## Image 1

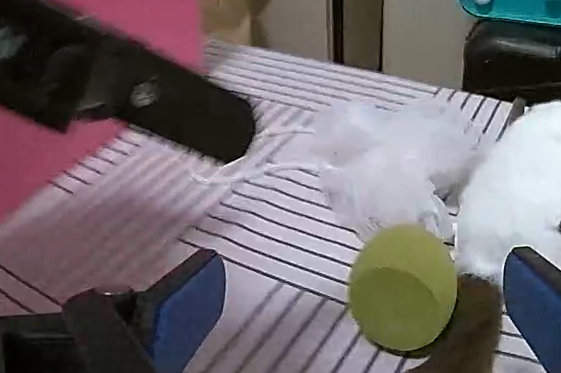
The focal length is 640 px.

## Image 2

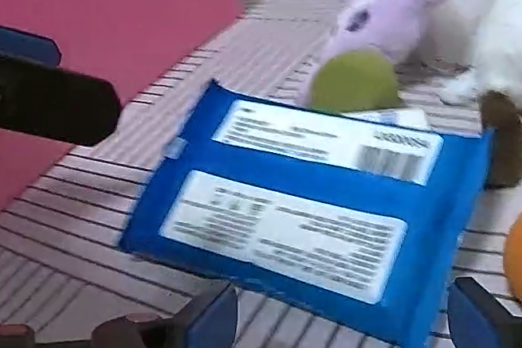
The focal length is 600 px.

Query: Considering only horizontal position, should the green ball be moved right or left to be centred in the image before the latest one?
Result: left
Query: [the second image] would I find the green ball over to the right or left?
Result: right
